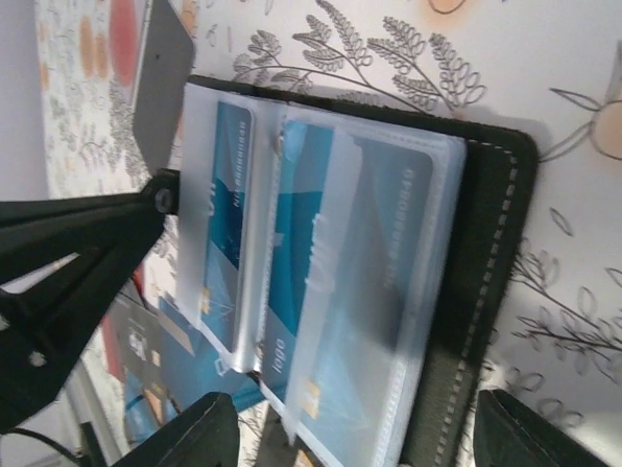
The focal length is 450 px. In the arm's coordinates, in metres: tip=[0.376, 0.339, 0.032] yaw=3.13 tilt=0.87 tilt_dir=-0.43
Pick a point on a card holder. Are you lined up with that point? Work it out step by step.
Card holder: at (502, 154)
Going straight down, the gripper lands at: (401, 397)
Offset right in the image ≈ 0.020 m
Offset up in the image ≈ 0.053 m
Image right, in the arm's axes = (cos(yaw), sin(yaw)) = (cos(3.13), sin(3.13)) = (-1.000, 0.012)
Image up, in the arm's axes = (-sin(yaw), cos(yaw)) = (-0.012, -1.000)
Move = offset right · image right + offset up · image up = 0.020 · (-1.000, 0.012) + 0.053 · (-0.012, -1.000) = (-0.021, -0.053) m
Goal = tip + move = (0.376, 0.339) + (-0.021, -0.053) = (0.355, 0.286) m
Distance to move = √((-0.021)² + (-0.053)²) = 0.057 m
Lined up (within 0.02 m)? 0.057 ≥ 0.02, so no
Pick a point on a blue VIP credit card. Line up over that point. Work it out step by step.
Blue VIP credit card: at (219, 298)
Going straight down, the gripper lands at: (401, 397)
Offset right in the image ≈ -0.086 m
Offset up in the image ≈ 0.010 m
Image right, in the arm's axes = (cos(yaw), sin(yaw)) = (cos(3.13), sin(3.13)) = (-1.000, 0.012)
Image up, in the arm's axes = (-sin(yaw), cos(yaw)) = (-0.012, -1.000)
Move = offset right · image right + offset up · image up = -0.086 · (-1.000, 0.012) + 0.010 · (-0.012, -1.000) = (0.086, -0.011) m
Goal = tip + move = (0.376, 0.339) + (0.086, -0.011) = (0.462, 0.328) m
Distance to move = √(0.086² + (-0.011)²) = 0.087 m
Already lined up (within 0.02 m)? 0.087 ≥ 0.02, so no
